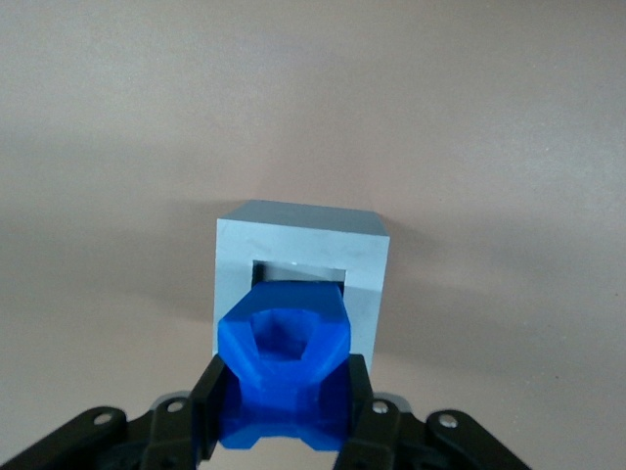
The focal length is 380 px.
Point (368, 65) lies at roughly 24.8 centimetres from the camera.
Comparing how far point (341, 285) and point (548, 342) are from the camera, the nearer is point (341, 285).
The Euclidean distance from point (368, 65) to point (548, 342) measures 24.7 centimetres.
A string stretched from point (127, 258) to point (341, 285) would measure 17.5 centimetres.
